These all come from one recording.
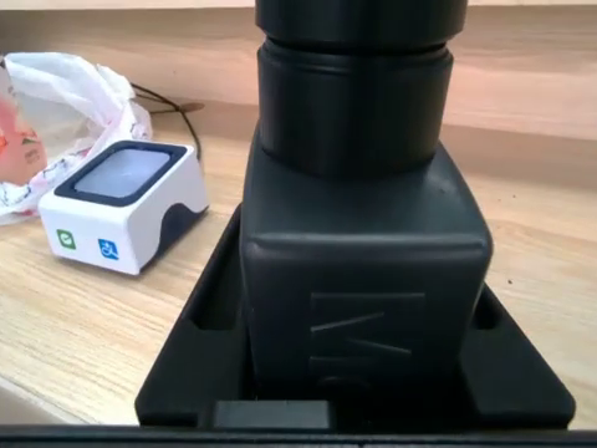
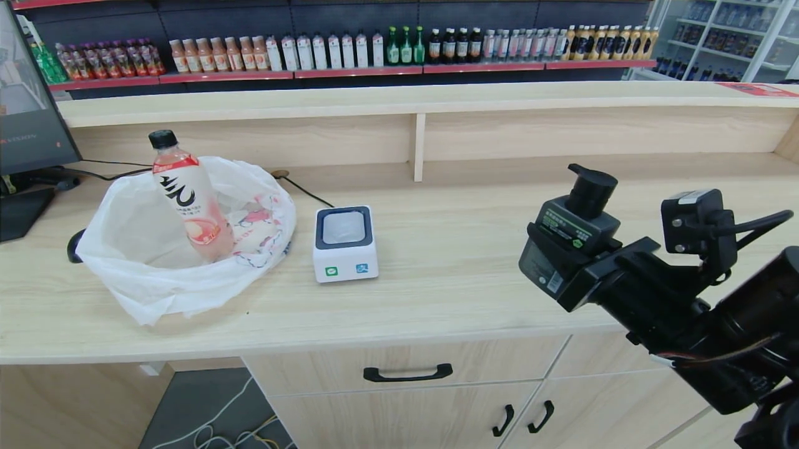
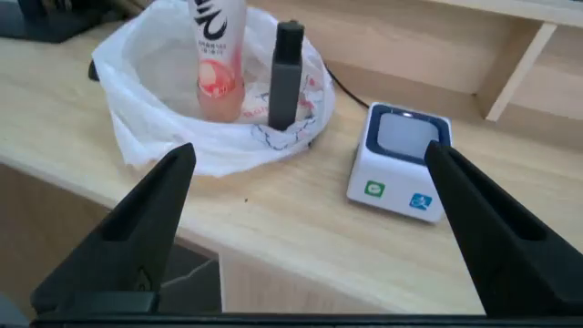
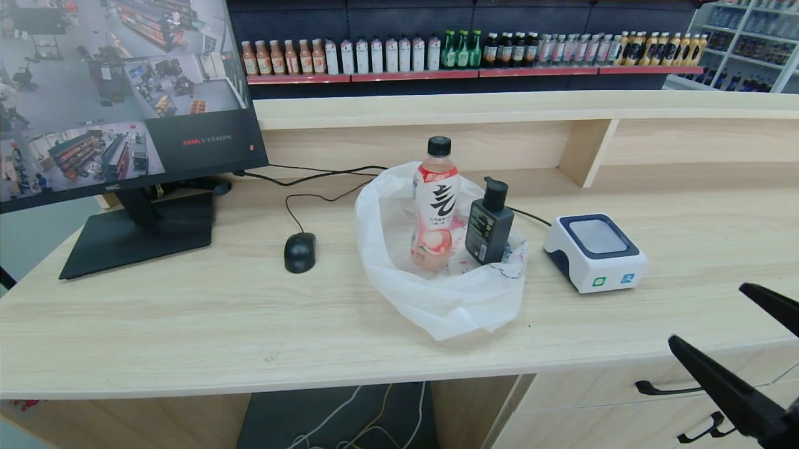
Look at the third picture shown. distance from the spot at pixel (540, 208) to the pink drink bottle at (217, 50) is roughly 0.425 meters
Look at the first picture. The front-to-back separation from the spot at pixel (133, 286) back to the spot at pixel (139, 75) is 0.415 meters.
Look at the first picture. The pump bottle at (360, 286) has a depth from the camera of 0.060 meters.
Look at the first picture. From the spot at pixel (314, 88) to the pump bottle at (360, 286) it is 0.030 meters.
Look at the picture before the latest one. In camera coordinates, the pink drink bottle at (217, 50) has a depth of 0.344 meters.
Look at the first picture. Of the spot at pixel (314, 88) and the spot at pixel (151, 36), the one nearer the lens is the spot at pixel (314, 88).
